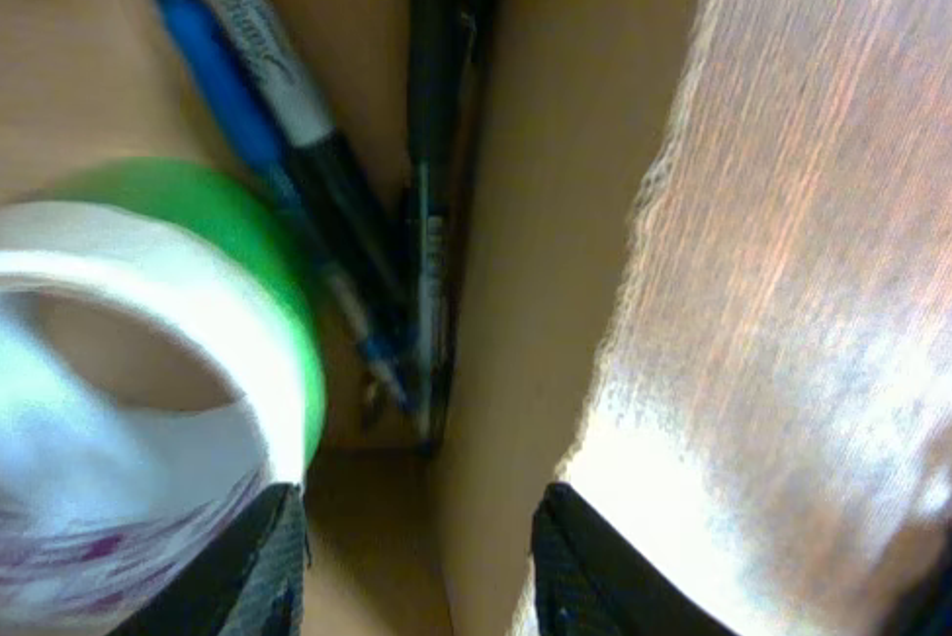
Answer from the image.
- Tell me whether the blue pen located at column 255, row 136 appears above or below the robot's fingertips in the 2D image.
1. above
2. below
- 1.
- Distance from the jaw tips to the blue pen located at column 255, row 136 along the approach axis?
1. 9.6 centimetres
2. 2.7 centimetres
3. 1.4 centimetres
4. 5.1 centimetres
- 1.
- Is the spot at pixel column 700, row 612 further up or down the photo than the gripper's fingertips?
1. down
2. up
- 1.
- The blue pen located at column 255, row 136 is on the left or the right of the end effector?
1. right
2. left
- 2.
